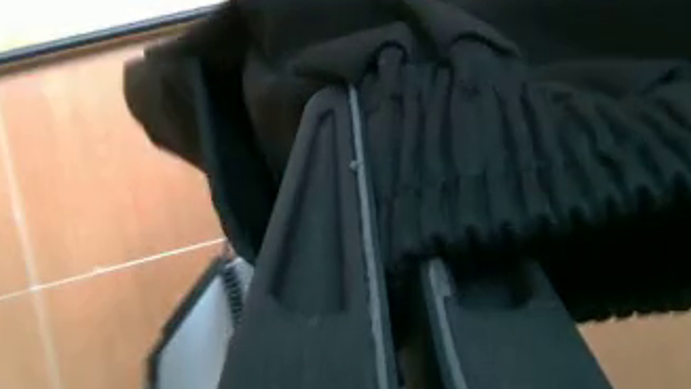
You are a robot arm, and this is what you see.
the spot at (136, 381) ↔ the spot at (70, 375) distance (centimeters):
10.1
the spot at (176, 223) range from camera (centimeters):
113.0
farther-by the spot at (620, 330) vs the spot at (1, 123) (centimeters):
33.9
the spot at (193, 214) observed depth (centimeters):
113.8
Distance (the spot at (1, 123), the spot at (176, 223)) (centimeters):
31.1
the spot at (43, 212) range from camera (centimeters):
106.9
